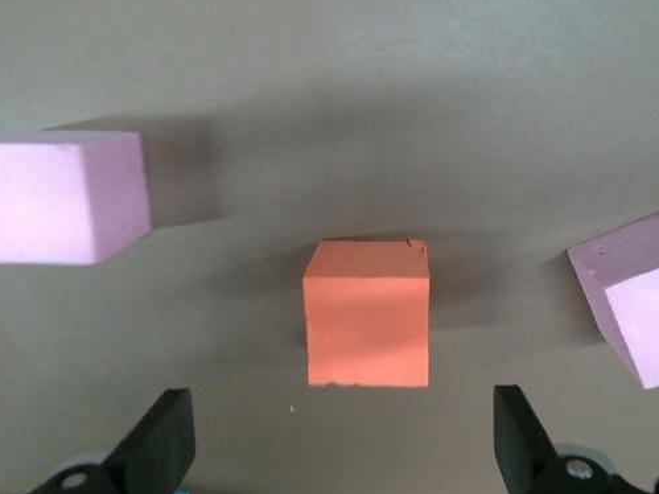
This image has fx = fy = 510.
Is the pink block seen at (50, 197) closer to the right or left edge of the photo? left
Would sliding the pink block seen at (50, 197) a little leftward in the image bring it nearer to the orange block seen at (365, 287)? no
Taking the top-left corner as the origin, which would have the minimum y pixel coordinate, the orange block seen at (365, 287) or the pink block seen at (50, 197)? the pink block
